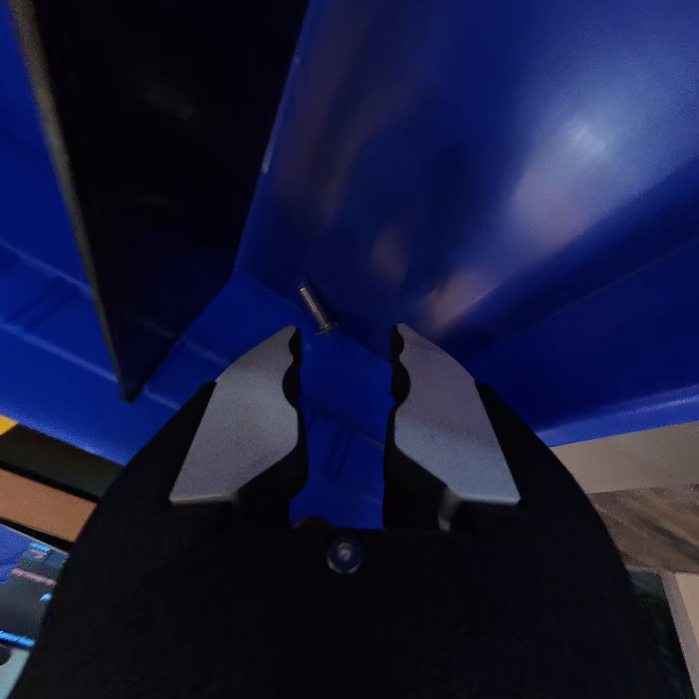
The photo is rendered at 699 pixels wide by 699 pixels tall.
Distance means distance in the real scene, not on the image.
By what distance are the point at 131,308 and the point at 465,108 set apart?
0.108m

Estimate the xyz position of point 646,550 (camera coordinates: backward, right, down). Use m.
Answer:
(-2.290, 2.315, 1.568)

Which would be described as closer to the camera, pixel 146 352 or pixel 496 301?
pixel 146 352

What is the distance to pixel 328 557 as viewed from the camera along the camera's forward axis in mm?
49

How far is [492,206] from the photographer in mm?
101

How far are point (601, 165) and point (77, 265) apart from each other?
0.632ft

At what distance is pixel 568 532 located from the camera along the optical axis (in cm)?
5.6

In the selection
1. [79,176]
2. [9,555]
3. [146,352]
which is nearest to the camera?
[79,176]

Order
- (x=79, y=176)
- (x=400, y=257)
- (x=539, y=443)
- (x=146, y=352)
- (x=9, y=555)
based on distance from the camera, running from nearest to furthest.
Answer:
1. (x=79, y=176)
2. (x=539, y=443)
3. (x=146, y=352)
4. (x=400, y=257)
5. (x=9, y=555)

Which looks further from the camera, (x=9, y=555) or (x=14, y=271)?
(x=9, y=555)

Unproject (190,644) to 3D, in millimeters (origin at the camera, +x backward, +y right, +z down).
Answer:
(-40, -22, 40)

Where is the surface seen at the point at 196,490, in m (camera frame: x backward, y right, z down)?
(-0.062, -0.032, 0.030)

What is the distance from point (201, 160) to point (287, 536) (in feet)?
0.271

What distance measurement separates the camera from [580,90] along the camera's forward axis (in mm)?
76

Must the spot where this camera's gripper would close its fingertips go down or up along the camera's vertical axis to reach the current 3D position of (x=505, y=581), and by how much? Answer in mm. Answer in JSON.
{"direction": "down", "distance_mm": 46}

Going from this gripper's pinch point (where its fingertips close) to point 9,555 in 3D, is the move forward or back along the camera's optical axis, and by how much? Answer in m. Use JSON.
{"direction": "forward", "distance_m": 0.279}

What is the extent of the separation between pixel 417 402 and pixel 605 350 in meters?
0.072

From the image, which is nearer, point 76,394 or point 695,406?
point 695,406

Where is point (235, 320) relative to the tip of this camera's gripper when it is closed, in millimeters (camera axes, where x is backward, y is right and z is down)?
(-4, -56, -5)

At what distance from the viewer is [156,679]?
0.122 ft

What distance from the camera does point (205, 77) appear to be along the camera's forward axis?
0.179ft

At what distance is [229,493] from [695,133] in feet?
0.471

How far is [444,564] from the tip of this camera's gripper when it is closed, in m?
0.107

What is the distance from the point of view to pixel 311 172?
10.9cm

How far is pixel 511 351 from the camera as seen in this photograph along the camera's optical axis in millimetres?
137

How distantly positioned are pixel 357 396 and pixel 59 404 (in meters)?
0.122

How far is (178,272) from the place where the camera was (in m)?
0.091
